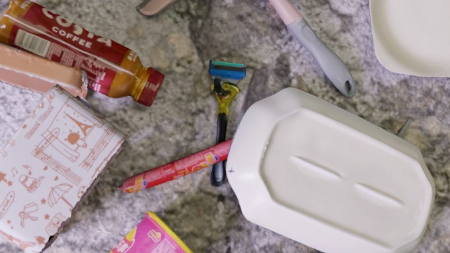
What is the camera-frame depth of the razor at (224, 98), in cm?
68.5
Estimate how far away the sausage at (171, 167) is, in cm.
66.3
